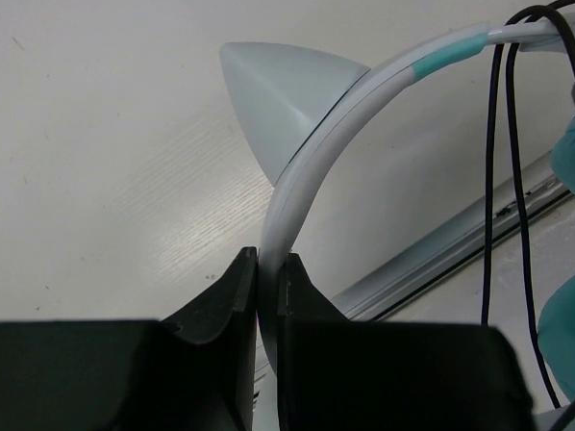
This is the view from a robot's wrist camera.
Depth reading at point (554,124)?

about 321 millimetres

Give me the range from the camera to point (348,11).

about 330 millimetres

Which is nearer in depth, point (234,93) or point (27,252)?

point (234,93)

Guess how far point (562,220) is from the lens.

about 322 millimetres

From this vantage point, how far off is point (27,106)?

about 366 millimetres

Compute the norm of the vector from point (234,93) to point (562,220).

about 321 millimetres

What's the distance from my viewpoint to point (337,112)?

about 111 millimetres

